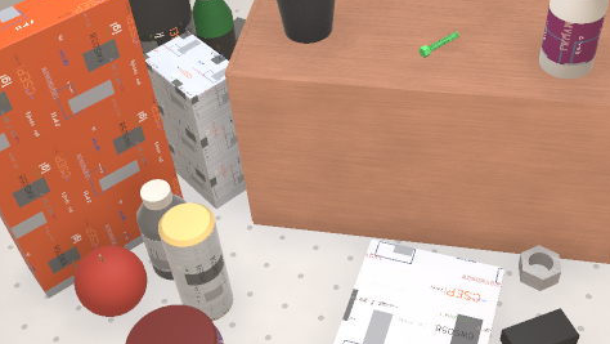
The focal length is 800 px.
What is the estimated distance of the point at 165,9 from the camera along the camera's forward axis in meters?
0.89

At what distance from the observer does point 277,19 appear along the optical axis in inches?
31.48

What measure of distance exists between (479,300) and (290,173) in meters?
0.23

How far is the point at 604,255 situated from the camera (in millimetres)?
824

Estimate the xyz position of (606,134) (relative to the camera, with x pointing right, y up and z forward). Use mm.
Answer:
(268, 33, 706)

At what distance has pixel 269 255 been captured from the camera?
87.0 centimetres

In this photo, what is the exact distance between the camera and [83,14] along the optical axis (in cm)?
68.4

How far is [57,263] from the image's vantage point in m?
0.83

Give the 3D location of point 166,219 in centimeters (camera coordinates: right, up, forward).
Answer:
(-12.9, -4.4, 73.9)

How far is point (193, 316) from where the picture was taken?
2.317ft

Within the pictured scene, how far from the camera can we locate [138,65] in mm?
751

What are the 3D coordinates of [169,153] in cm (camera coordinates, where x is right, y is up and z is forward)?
(-14.4, 1.9, 84.2)

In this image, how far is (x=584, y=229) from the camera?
801mm
